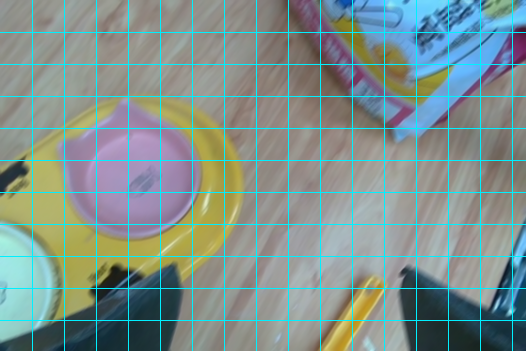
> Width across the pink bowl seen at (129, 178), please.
5.0 inches.
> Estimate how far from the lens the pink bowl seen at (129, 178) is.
16.6 inches.
